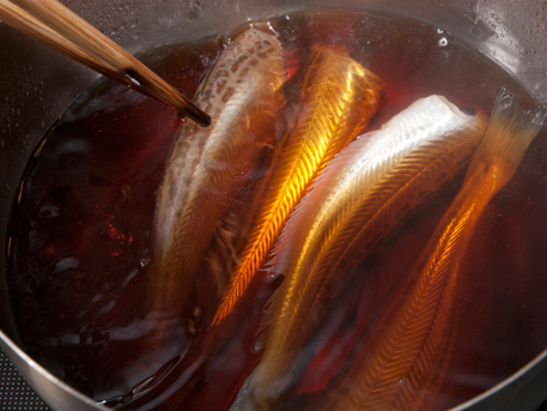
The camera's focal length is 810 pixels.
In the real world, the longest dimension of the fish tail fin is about 28 millimetres.
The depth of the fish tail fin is 218 millimetres.
